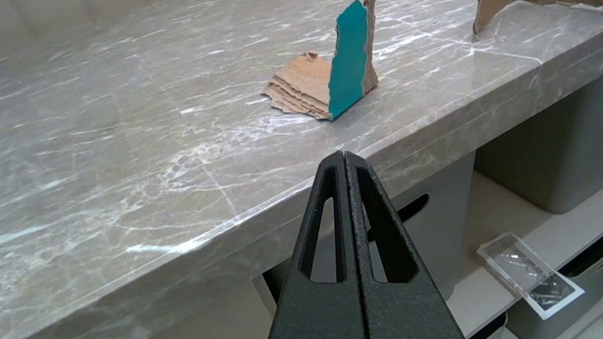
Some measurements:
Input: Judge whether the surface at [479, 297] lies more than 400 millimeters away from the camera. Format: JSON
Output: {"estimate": true}
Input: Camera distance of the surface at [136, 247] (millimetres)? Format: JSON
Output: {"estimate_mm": 171}
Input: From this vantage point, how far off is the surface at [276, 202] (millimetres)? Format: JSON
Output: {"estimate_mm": 175}
